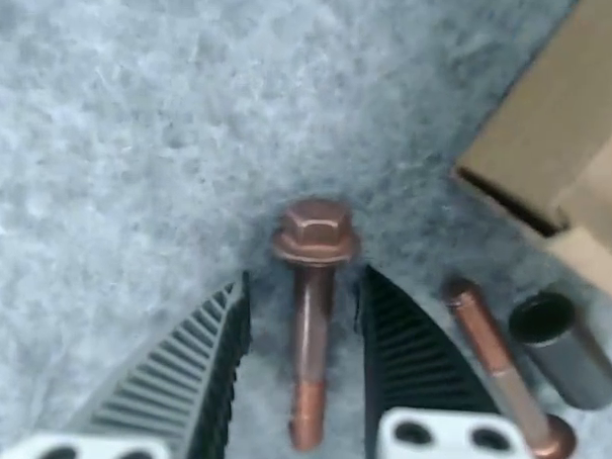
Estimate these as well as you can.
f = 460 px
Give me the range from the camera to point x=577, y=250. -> 8.3 centimeters
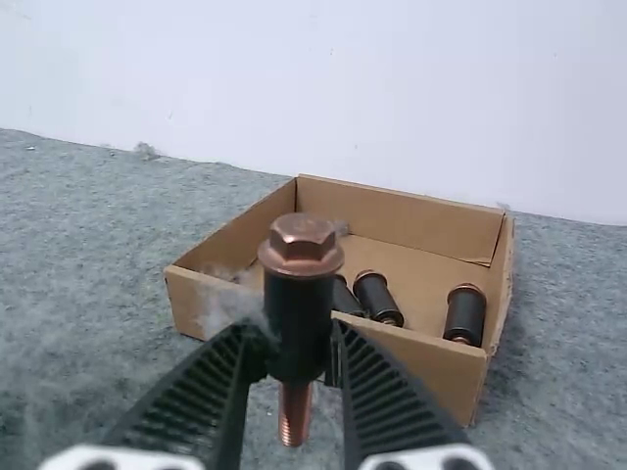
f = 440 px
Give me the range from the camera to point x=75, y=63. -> 51.8 centimeters
